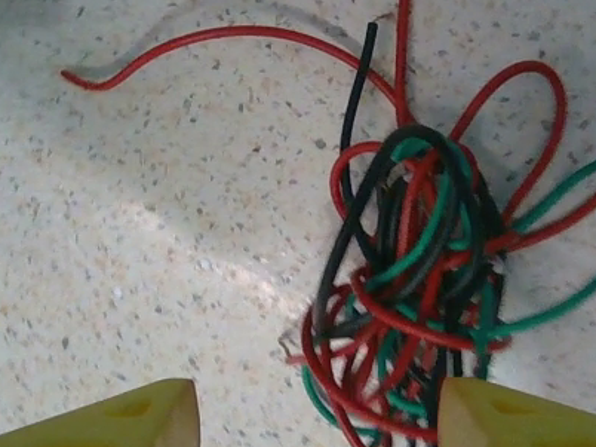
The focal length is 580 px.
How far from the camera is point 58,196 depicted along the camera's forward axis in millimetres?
230

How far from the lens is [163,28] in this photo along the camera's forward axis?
203 mm

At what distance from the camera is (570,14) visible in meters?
0.162

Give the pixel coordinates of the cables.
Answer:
(426, 278)

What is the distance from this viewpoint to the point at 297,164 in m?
0.197

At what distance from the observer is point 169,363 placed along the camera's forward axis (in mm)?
228

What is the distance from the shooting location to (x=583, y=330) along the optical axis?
0.178m

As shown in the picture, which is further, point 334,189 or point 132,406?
point 334,189

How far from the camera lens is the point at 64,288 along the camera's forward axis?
23.7 cm

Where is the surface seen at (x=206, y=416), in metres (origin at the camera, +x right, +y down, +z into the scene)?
(-0.035, 0.074, 0.227)

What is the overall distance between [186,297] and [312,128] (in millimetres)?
80

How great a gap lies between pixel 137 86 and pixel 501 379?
161 millimetres

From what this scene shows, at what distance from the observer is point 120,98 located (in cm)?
21.3

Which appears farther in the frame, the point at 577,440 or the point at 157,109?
the point at 157,109

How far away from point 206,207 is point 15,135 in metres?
0.088

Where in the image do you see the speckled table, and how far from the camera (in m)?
[57, 204], 0.231 m

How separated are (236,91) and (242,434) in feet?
0.418

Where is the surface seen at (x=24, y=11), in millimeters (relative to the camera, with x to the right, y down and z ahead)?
(-105, -81, 219)

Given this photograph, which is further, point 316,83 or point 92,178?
point 92,178
